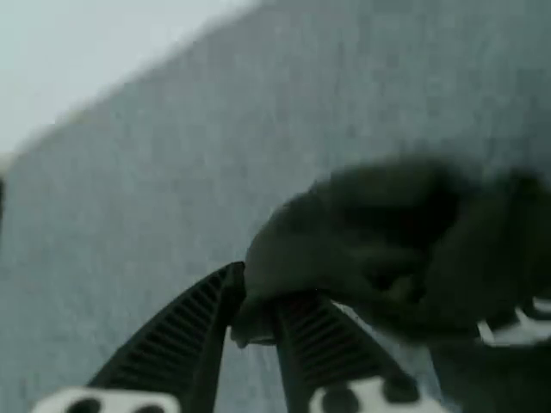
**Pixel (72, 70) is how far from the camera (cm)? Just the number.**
49.0

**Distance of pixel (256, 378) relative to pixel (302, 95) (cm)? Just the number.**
24.3

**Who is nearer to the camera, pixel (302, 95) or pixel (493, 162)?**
pixel (493, 162)

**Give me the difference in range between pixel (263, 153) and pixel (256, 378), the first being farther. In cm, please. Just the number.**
7.3

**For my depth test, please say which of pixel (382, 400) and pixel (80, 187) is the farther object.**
pixel (80, 187)

